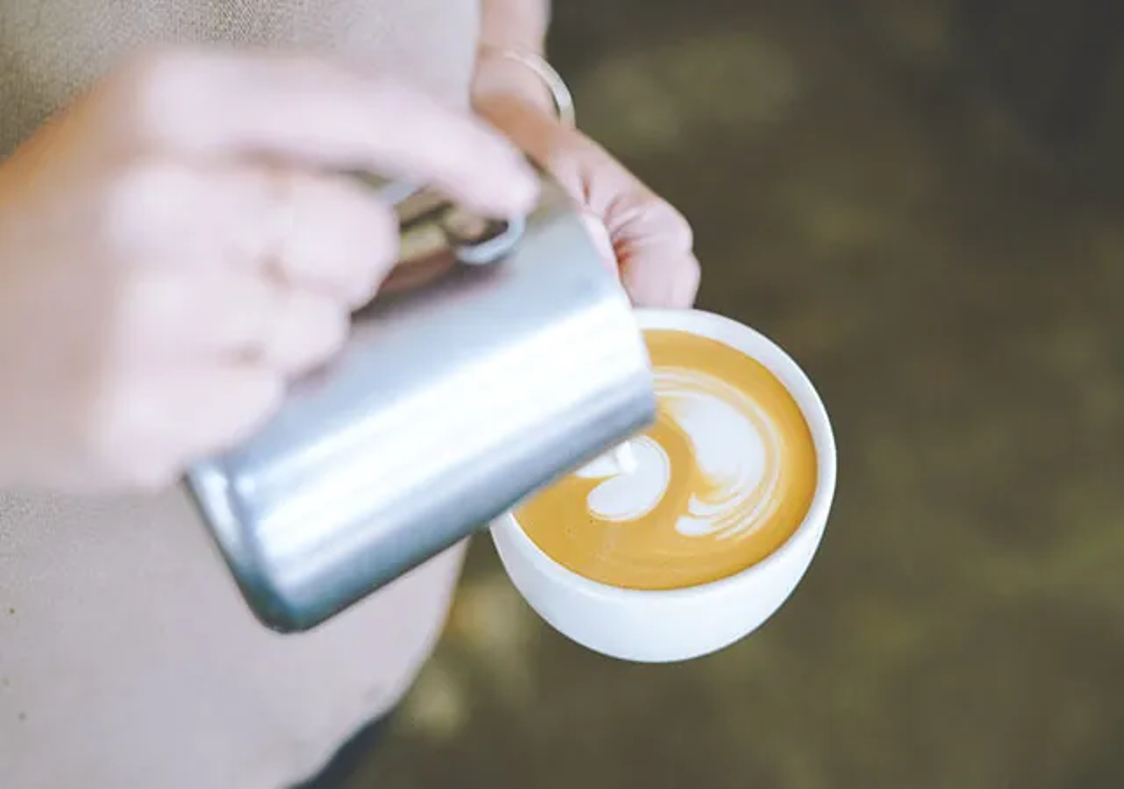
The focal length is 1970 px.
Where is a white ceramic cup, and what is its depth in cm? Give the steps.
Pixel: (689, 605)
Edge pixels: (594, 647), (812, 387)
Size in pixels = sqrt((812 - 594)^2 + (647 - 387)^2) = 339 px
Real size: about 9.1 cm
Depth = focal length * real size / size in pixels = 1970 * 9.1 / 339 = 52.9 cm
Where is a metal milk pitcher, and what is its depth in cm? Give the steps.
Pixel: (432, 410)
Edge pixels: (239, 582), (601, 262)
Size in pixels = sqrt((601 - 239)^2 + (582 - 262)^2) = 483 px
Real size: about 10.9 cm
Depth = focal length * real size / size in pixels = 1970 * 10.9 / 483 = 44.5 cm
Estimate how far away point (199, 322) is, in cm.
40.0
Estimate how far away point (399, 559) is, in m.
0.457
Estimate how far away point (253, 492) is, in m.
0.435
